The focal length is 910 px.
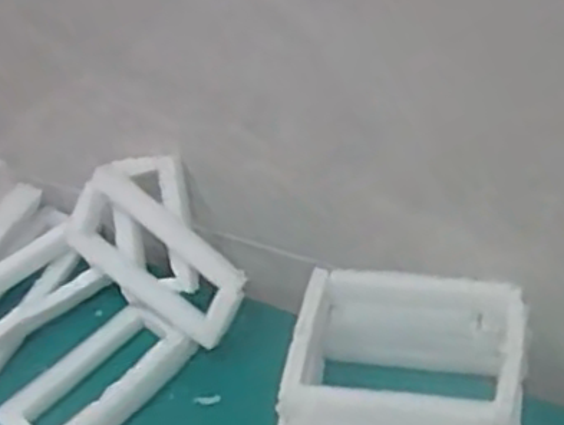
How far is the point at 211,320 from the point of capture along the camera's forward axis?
37.43 inches

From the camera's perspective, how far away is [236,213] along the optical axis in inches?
41.48

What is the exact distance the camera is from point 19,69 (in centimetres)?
103.9

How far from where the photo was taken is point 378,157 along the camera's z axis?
95.6 centimetres

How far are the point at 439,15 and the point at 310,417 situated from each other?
37.7cm

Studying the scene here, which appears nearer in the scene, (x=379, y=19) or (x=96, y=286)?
(x=379, y=19)

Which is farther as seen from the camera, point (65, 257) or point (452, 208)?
point (65, 257)

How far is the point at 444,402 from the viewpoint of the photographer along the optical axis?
0.794m

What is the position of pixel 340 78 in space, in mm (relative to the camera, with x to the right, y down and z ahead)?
(59, -134, 909)

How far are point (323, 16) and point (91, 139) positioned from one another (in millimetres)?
387

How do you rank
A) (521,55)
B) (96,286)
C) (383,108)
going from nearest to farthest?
(521,55)
(383,108)
(96,286)

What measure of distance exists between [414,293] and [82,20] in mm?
450

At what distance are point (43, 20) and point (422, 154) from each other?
427mm

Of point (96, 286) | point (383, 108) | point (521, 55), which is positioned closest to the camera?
point (521, 55)

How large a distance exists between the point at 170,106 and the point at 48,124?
0.194 metres

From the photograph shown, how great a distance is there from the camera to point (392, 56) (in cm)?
86.8

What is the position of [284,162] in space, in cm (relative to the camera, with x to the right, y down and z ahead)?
(0.3, -5.5, 100.5)

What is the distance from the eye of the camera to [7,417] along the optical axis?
915 millimetres

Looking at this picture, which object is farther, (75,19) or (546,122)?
(75,19)

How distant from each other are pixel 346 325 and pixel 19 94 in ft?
1.575

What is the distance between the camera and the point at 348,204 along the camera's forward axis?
39.29 inches

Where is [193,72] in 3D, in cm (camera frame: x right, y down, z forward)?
(-9.6, -15.1, 96.8)

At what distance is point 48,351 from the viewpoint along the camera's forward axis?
1005 mm
